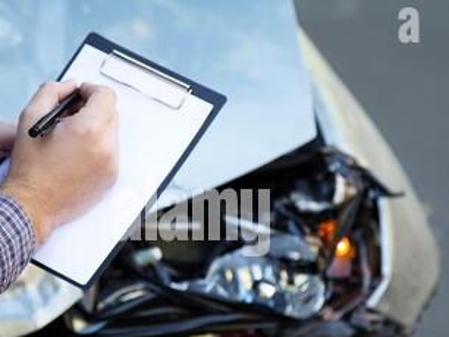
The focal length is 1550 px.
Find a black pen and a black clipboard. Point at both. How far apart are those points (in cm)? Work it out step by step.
Black pen: pixel (55, 115), depth ≈ 181.3 cm
Black clipboard: pixel (187, 153), depth ≈ 187.3 cm
Difference in the image plane ≈ 16.0 cm
Depth difference = 187.3 − 181.3 = 6.0 cm
Straight-line distance = √(difference in the image plane² + depth difference²) = √(16.0² + 6.0²) = 17.1 cm
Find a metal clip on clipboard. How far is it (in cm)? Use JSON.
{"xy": [145, 79], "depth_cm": 192.0}
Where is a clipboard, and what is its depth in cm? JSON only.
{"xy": [138, 156], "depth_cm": 187.7}
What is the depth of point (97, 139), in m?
1.800
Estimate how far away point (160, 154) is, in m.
1.868
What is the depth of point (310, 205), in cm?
253.9
